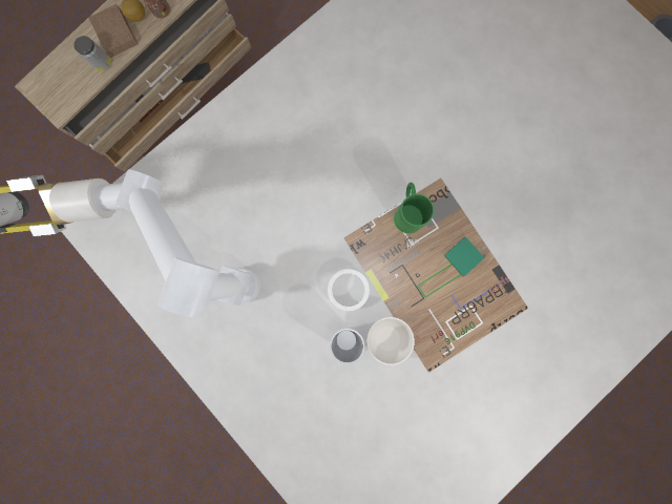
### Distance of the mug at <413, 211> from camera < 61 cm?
no

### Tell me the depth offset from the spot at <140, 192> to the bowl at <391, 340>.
around 20.3 cm

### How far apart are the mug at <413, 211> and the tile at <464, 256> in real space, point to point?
around 16.0 cm

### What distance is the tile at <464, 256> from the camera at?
around 83.6 cm

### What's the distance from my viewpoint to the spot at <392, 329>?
around 82.5 cm

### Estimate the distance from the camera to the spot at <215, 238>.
around 85.4 cm

